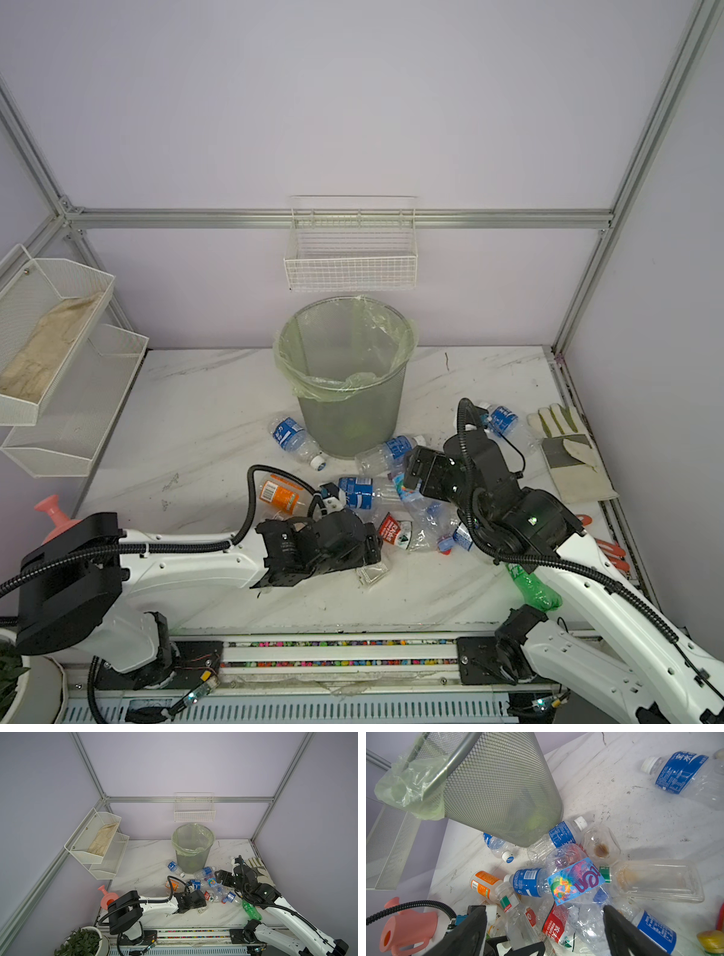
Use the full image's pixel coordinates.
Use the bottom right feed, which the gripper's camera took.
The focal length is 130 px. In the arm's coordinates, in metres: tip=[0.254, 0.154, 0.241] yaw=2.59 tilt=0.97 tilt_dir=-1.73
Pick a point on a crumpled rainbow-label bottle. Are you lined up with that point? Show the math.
Crumpled rainbow-label bottle: at (575, 881)
Where the gripper would land if it went straight down: (582, 903)
Gap right in the picture ~ -0.006 m
Gap up in the picture ~ 0.033 m
Picture right, in the arm's axes = (cos(yaw), sin(yaw)) = (cos(2.59), sin(2.59)) = (-0.852, 0.524)
Picture up, in the arm's axes = (-sin(yaw), cos(yaw)) = (-0.524, -0.852)
Move = gap right * picture right + gap up * picture up = -0.006 * (-0.852, 0.524) + 0.033 * (-0.524, -0.852) = (-0.012, -0.031) m
New position = tip + move = (0.254, 0.154) + (-0.012, -0.031) = (0.242, 0.123) m
Distance to move = sqrt((-0.012)**2 + (-0.031)**2) = 0.033 m
Lined up (within 0.02 m)? 0.033 >= 0.02, so no
